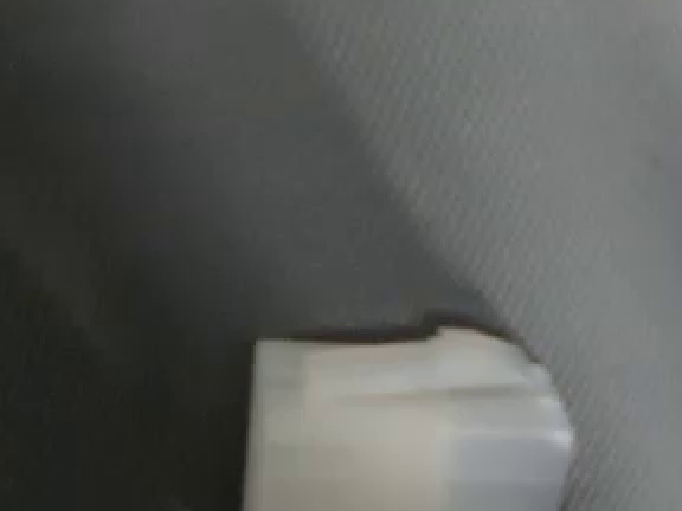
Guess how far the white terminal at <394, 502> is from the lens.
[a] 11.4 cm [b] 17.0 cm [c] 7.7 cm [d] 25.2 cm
[a] 11.4 cm
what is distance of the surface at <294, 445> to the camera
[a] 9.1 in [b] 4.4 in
[b] 4.4 in
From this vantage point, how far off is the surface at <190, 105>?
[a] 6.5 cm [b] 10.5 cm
[b] 10.5 cm
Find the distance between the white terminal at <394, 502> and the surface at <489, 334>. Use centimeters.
1.5 cm
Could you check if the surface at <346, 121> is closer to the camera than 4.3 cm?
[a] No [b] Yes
[a] No
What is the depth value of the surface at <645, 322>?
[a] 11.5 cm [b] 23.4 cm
[a] 11.5 cm
